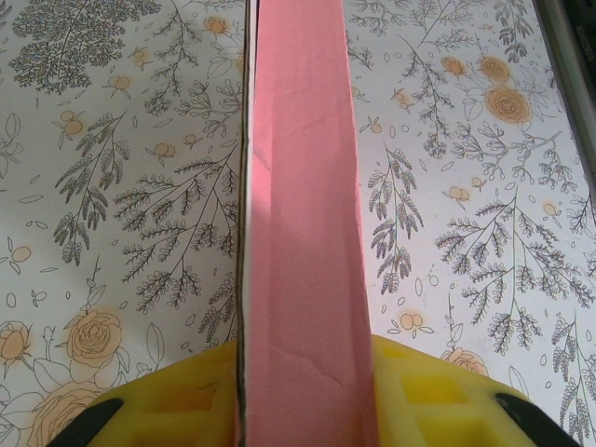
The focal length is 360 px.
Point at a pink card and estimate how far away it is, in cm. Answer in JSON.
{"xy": [307, 356], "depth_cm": 6.9}
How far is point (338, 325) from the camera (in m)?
0.072
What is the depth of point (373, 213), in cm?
23.7
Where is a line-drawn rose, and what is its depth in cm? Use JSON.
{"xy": [507, 104], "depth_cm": 29.7}
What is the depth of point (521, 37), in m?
0.339
